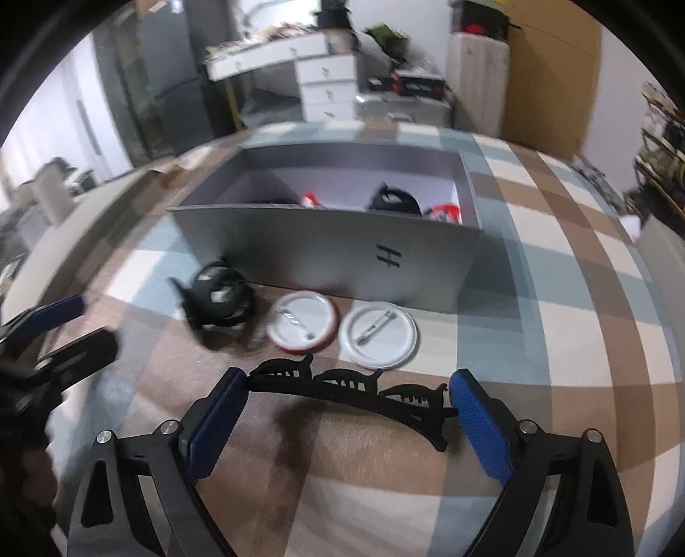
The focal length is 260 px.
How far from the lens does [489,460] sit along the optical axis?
0.216 feet

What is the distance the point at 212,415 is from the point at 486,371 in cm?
13.3

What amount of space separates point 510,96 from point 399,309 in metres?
2.09

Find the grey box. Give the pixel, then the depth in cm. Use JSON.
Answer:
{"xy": [326, 253], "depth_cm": 13.6}

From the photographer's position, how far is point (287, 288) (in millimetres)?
171

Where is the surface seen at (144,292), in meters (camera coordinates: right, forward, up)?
(-0.180, 0.179, 0.004)

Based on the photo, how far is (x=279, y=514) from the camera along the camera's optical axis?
8.9 cm

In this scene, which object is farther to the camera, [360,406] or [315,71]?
[315,71]

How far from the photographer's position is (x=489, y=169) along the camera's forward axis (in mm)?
273

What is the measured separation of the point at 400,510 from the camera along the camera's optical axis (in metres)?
0.09

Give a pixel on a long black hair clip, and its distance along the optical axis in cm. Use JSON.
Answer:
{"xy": [355, 392], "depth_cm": 10.3}

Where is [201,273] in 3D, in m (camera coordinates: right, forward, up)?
(-0.090, 0.142, 0.014)

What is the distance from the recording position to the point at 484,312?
15.1 centimetres

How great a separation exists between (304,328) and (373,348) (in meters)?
0.04

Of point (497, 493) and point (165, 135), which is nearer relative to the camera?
point (497, 493)

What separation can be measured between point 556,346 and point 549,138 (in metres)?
2.23

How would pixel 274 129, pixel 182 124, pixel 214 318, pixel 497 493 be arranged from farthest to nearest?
pixel 182 124 > pixel 274 129 > pixel 214 318 > pixel 497 493

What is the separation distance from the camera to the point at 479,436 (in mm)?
76

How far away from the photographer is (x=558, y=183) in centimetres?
26.5
